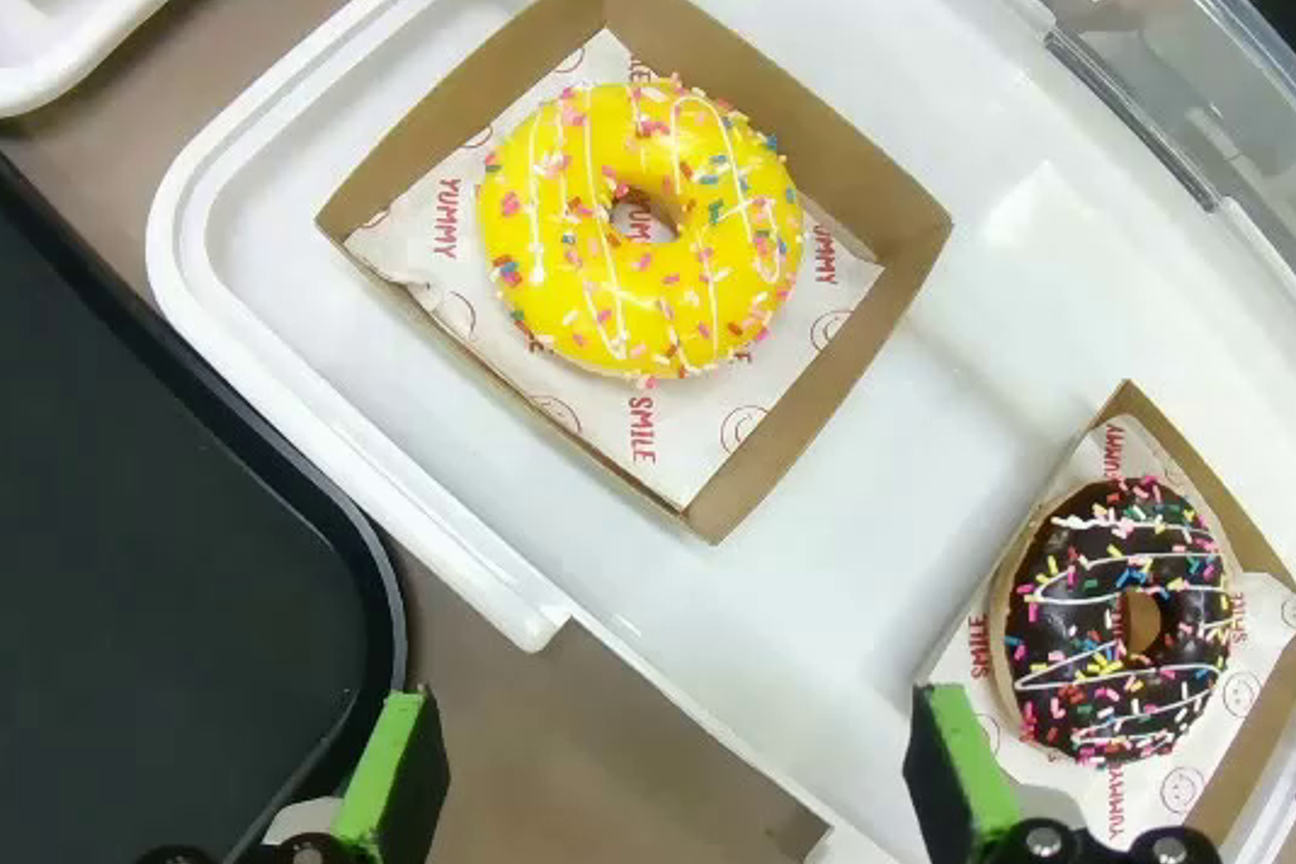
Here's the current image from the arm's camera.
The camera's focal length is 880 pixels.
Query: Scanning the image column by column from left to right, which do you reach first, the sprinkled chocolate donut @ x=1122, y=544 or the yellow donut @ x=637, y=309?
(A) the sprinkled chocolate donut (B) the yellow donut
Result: (B)
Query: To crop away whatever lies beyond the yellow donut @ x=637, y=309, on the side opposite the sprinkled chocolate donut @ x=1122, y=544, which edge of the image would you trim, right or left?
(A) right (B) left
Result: (B)
